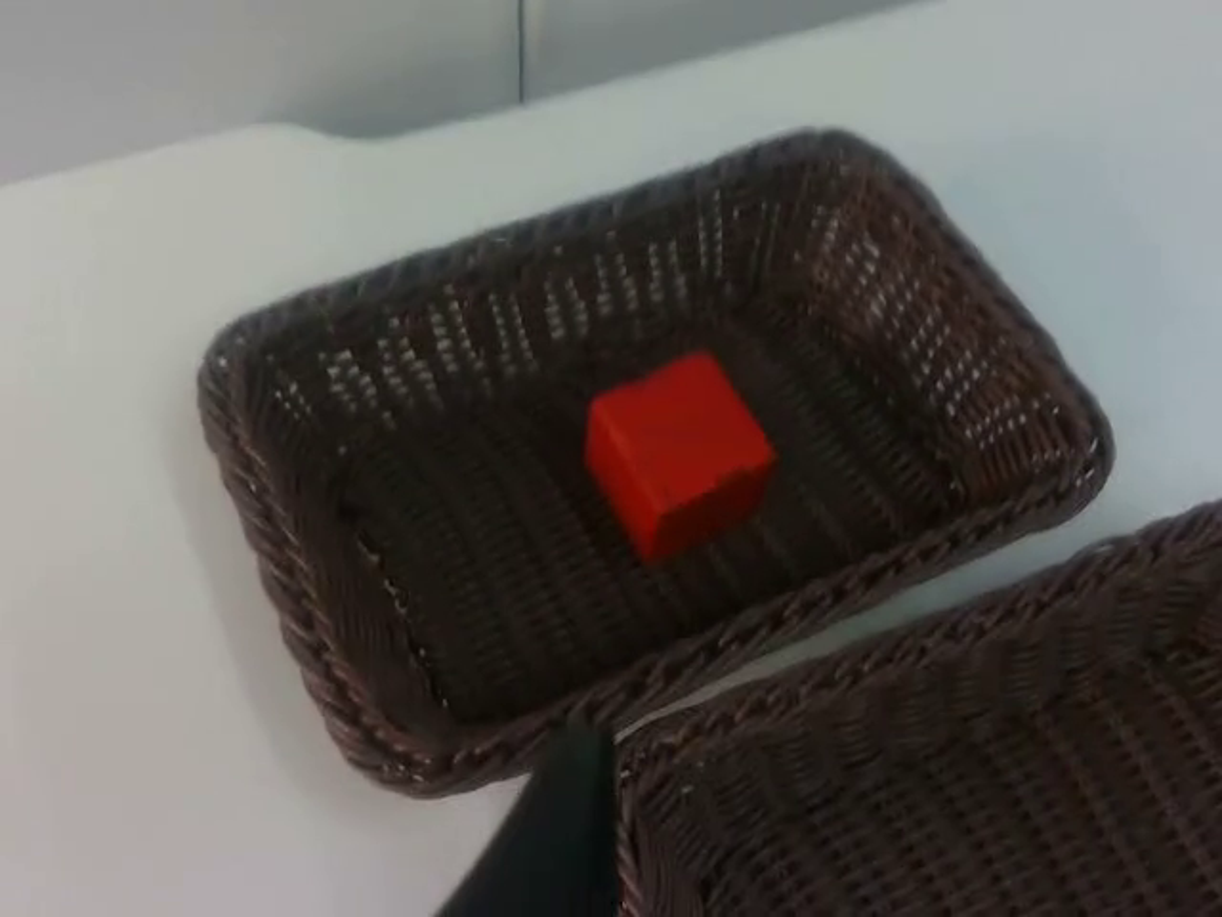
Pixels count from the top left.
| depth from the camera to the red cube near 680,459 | 40.6 cm |
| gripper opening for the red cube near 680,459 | 6.1 cm |
